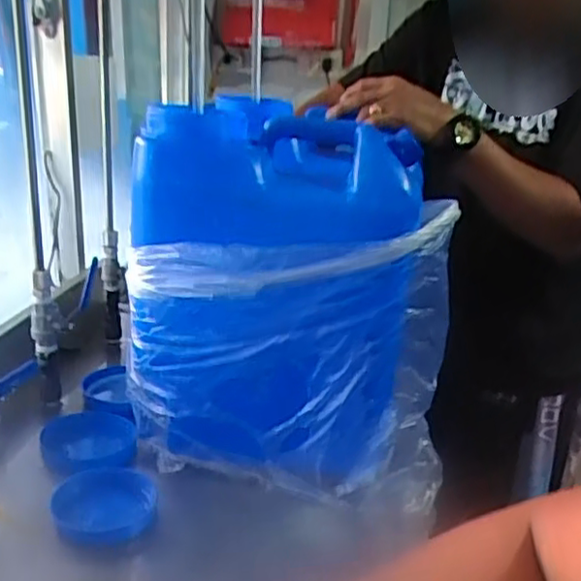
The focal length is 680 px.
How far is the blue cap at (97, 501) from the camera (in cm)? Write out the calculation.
Endpoints: (50, 506), (156, 506)
True size ≈ 12.1 cm
Apparent size = 156 − 50 = 106 px
Depth = focal length × true size / apparent size = 680 × 12.1 / 106 = 77.6 cm
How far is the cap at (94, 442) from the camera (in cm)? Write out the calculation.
Endpoints: (40, 449), (136, 433)
True size ≈ 12.8 cm
Apparent size = √((136 − 40)² + (449 − 433)²) = 97 px
Depth = focal length × true size / apparent size = 680 × 12.8 / 97 = 89.7 cm
